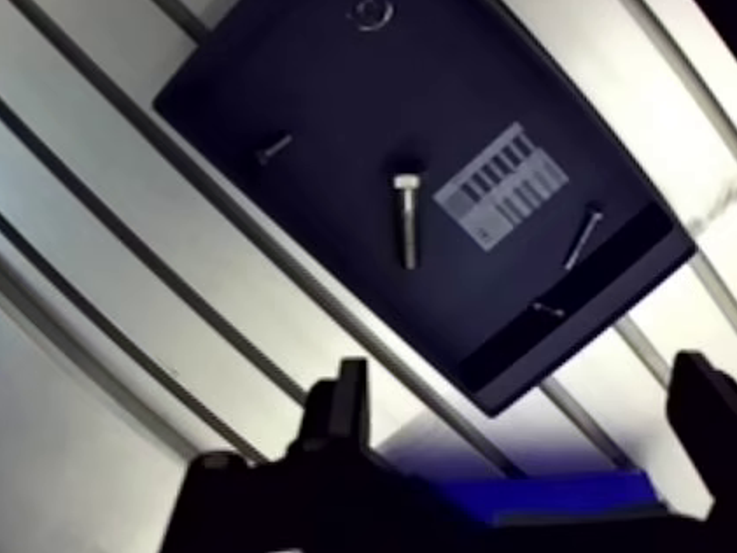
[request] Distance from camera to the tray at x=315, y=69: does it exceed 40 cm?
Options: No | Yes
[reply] No
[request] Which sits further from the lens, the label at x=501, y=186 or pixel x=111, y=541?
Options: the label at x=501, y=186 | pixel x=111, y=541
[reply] pixel x=111, y=541
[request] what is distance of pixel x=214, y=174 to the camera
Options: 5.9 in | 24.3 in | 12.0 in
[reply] 12.0 in
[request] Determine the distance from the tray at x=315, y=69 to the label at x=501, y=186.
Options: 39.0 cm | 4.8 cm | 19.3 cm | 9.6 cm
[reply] 9.6 cm
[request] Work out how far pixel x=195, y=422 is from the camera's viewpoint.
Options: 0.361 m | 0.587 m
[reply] 0.361 m
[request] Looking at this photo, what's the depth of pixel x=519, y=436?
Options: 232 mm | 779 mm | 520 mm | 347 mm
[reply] 347 mm
